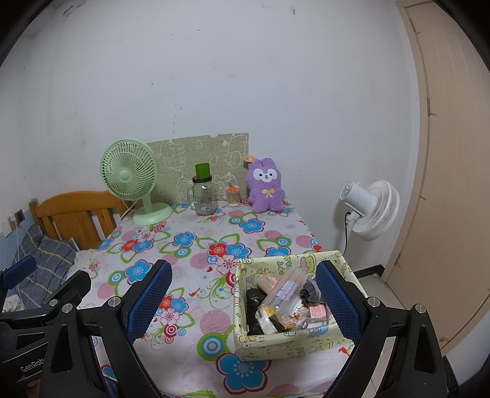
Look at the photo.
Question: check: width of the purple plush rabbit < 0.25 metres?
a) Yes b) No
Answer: a

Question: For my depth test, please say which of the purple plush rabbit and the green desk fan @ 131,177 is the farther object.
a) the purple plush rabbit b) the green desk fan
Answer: a

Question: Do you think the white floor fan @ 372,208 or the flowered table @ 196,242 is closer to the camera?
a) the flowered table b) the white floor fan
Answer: a

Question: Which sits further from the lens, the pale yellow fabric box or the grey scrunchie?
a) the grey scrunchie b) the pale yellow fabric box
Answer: a

